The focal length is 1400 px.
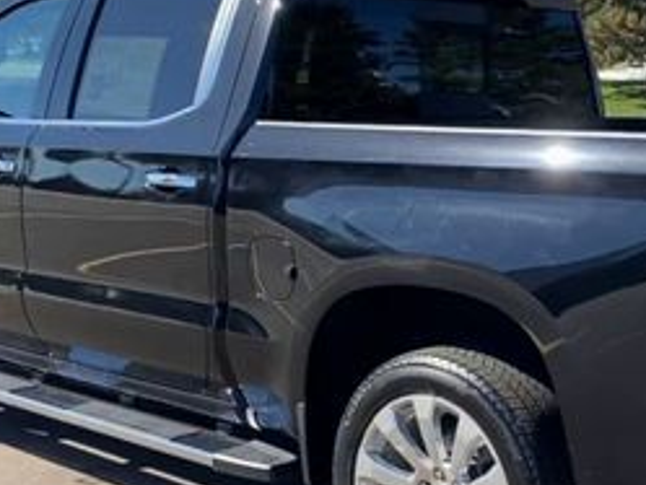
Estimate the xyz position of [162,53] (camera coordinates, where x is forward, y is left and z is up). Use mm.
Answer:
(4839, 539, 639)

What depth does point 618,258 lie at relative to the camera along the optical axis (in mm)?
3327

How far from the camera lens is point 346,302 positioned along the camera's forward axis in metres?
4.09

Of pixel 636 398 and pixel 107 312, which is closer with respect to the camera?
pixel 636 398

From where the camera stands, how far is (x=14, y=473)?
5.56 metres

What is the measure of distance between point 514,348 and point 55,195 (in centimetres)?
192

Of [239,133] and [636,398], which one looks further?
[239,133]

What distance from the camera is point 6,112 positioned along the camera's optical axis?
5473 mm

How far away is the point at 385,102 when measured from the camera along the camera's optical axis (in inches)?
187

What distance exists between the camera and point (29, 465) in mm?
5659

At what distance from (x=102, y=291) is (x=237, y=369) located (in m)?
0.69

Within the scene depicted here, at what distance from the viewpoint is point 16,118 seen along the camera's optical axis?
211 inches

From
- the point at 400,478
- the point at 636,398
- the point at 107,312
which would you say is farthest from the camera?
the point at 107,312

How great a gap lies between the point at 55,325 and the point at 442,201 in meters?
2.01

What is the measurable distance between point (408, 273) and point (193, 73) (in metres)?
1.25

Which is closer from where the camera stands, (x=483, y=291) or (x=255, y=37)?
(x=483, y=291)

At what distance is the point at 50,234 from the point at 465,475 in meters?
2.01

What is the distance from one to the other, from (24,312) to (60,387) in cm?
31

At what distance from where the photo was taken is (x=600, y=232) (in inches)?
132

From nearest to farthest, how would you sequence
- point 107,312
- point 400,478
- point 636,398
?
1. point 636,398
2. point 400,478
3. point 107,312

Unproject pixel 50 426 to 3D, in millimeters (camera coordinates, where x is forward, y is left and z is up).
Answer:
(6254, 1191, -811)

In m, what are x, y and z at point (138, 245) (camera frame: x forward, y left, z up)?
(4.69, 0.60, -0.01)

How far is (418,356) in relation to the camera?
12.7ft
